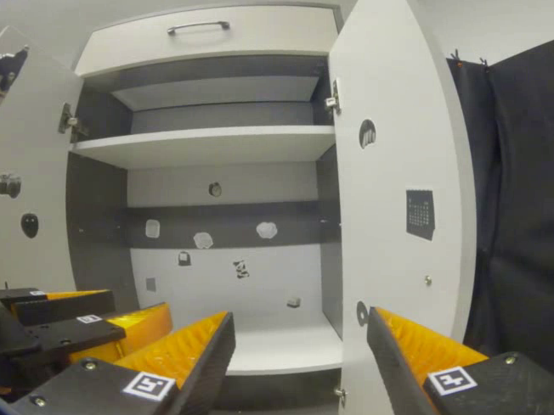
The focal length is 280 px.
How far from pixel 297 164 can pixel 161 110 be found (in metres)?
0.351

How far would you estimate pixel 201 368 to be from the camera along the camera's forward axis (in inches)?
3.44

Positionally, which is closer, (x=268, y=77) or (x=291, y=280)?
(x=268, y=77)

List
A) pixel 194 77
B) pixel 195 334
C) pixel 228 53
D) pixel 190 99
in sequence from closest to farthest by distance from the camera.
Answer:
pixel 195 334 → pixel 228 53 → pixel 194 77 → pixel 190 99

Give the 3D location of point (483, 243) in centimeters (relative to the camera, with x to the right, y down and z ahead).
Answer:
(67.8, 14.0, 70.2)

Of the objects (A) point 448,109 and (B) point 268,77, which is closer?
(A) point 448,109

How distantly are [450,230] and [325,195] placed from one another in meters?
0.368

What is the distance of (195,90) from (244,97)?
112 mm

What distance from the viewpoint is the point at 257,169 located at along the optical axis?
22.56 inches

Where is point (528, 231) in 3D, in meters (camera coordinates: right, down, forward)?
(0.776, 0.092, 0.574)

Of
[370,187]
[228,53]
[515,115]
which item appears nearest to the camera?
[370,187]

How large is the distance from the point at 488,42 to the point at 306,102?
108.3 centimetres

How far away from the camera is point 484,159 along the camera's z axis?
0.718 metres

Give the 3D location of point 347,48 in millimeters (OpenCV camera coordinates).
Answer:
(87, -234, 288)

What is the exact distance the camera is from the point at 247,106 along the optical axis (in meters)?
0.579

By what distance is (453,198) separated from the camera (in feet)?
0.458

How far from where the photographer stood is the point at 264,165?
1.884 ft

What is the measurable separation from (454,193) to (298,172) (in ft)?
1.479

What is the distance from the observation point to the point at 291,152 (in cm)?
48.6

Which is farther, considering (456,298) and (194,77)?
(194,77)

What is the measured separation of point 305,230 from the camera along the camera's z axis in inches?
22.64

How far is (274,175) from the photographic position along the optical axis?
0.575 metres

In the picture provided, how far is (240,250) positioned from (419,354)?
495 mm
